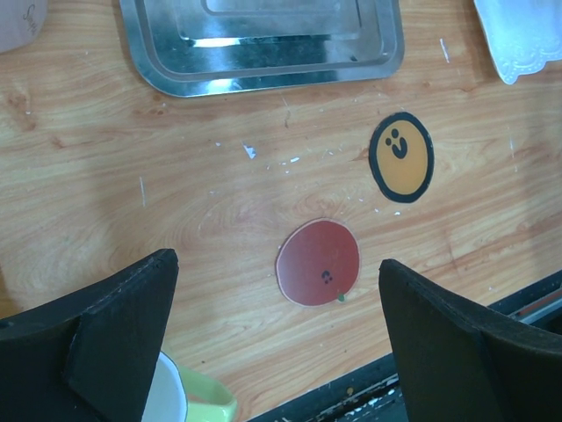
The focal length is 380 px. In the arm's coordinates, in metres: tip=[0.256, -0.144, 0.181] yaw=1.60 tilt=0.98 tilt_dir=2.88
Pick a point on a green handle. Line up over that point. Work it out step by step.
Green handle: pixel (213, 390)
Spot straight below the gripper: (196, 244)
Offset right in the image: about -0.001 m
Offset up in the image: about -0.088 m
Image right, in the arm's axes = (cos(yaw), sin(yaw)) = (cos(1.60), sin(1.60)) = (-0.029, 1.000)
Image up, in the arm's axes = (-sin(yaw), cos(yaw)) = (-1.000, -0.029)
Move = offset right * image right + offset up * image up = -0.001 * (-0.029, 1.000) + (-0.088) * (-1.000, -0.029) = (0.088, 0.002) m
New position = tip + move = (0.256, -0.144) + (0.088, 0.002) = (0.344, -0.142) m
Length of the move = sqrt(0.088^2 + 0.002^2) = 0.088 m
Already lined up (within 0.02 m)? 0.088 >= 0.02, so no
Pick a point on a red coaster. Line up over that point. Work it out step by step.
Red coaster: pixel (317, 264)
Spot straight below the gripper: (196, 244)
Offset right in the image: about 0.112 m
Offset up in the image: about -0.017 m
Image right, in the arm's axes = (cos(yaw), sin(yaw)) = (cos(1.60), sin(1.60)) = (-0.029, 1.000)
Image up, in the arm's axes = (-sin(yaw), cos(yaw)) = (-1.000, -0.029)
Move = offset right * image right + offset up * image up = 0.112 * (-0.029, 1.000) + (-0.017) * (-1.000, -0.029) = (0.014, 0.112) m
New position = tip + move = (0.256, -0.144) + (0.014, 0.112) = (0.270, -0.032) m
Length of the move = sqrt(0.014^2 + 0.112^2) = 0.113 m
Already lined up (within 0.02 m)? 0.113 >= 0.02, so no
